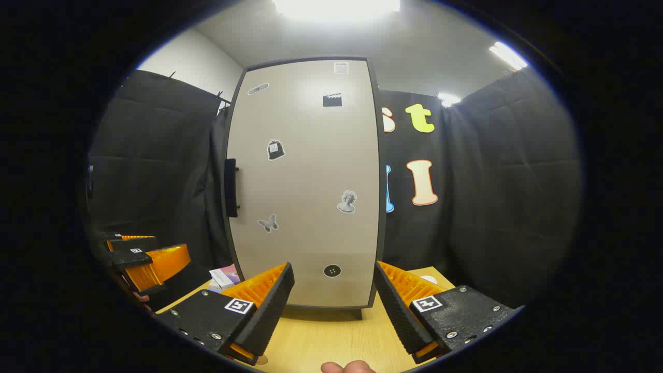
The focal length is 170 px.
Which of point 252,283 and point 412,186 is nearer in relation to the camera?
point 252,283

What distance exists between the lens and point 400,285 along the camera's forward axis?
9.8 cm

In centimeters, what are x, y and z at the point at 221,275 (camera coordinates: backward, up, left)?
(-53.8, -44.5, 51.2)

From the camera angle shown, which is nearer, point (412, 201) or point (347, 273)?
point (347, 273)

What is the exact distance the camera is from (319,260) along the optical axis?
0.359m

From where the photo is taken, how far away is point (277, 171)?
34.6 cm

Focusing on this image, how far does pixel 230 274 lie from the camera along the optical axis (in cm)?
58.4

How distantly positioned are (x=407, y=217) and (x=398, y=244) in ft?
0.657

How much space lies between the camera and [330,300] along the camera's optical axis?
0.369 m

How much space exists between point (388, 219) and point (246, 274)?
2.774ft

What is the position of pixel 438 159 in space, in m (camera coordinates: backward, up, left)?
(-0.881, 0.222, -0.674)

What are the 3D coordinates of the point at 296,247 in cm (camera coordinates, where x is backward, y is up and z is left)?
(-35.7, -15.0, 8.4)

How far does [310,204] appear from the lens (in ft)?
1.146

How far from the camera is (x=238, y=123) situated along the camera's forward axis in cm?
34.2

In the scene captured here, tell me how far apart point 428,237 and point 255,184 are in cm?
99.6

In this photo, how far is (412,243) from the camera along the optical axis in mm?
915

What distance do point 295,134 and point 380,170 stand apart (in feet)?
0.665

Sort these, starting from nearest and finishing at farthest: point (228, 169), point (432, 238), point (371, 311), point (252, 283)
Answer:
1. point (252, 283)
2. point (228, 169)
3. point (371, 311)
4. point (432, 238)

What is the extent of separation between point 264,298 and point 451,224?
106.4 cm

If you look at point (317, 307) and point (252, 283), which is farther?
point (317, 307)

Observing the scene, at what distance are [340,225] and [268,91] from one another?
421 mm

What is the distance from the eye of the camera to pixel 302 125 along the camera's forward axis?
13.29 inches

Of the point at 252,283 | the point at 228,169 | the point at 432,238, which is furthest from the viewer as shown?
the point at 432,238
